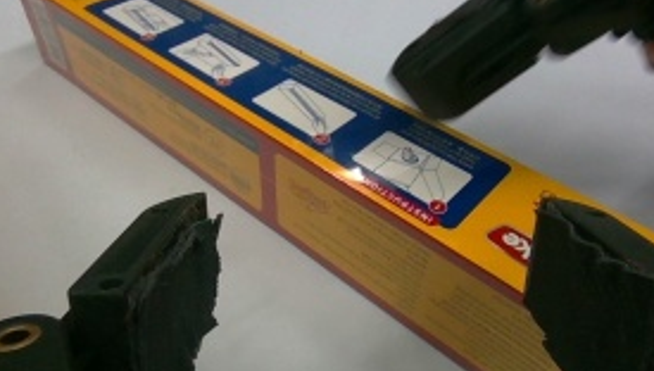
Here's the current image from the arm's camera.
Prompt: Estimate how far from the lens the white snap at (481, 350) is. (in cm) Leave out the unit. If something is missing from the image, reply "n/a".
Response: n/a

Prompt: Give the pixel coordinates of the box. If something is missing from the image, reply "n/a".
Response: (296, 153)

